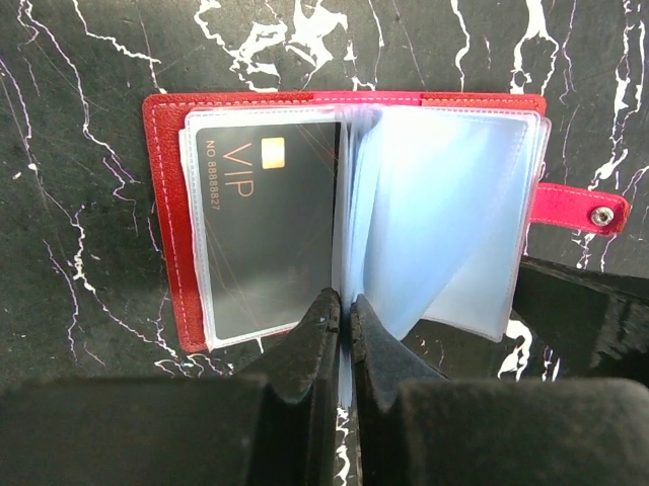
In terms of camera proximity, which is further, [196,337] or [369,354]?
[196,337]

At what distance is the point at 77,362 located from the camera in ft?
0.58

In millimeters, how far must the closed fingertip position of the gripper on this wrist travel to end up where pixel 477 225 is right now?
57

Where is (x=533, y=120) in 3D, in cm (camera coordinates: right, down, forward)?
(7.4, -4.3, 15.0)

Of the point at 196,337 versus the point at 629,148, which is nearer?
the point at 196,337

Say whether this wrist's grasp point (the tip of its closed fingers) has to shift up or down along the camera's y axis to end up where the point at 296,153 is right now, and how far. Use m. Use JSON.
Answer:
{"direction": "up", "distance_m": 0.053}

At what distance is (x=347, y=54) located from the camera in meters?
0.16

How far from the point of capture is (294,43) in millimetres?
155

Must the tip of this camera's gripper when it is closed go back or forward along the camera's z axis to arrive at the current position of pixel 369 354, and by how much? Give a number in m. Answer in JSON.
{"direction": "back", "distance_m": 0.061}

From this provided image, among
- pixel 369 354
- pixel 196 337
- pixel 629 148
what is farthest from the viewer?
pixel 629 148

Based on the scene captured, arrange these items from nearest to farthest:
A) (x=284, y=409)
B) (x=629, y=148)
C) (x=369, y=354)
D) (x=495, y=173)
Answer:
(x=284, y=409), (x=369, y=354), (x=495, y=173), (x=629, y=148)

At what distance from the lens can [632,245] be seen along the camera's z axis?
0.26 meters

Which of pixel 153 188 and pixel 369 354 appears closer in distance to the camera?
pixel 369 354

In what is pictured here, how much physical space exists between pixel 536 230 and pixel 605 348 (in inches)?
3.22

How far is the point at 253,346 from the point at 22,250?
9.6cm

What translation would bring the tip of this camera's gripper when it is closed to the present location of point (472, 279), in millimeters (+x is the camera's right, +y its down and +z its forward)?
(52, -4, 22)

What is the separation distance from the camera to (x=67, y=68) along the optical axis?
0.14 meters

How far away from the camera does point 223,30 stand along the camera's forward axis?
0.481 ft

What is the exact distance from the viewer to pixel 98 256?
0.538 feet

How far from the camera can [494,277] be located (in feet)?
0.56

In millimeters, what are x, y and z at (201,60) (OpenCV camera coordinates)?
(-41, -61, 148)

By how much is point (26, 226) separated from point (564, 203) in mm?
216

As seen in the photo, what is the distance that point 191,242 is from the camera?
17.1cm

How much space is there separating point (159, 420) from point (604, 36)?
0.789 ft

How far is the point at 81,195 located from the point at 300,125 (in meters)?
0.08

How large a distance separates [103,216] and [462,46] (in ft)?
0.50

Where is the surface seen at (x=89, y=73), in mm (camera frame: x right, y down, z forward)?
(-73, -53, 140)
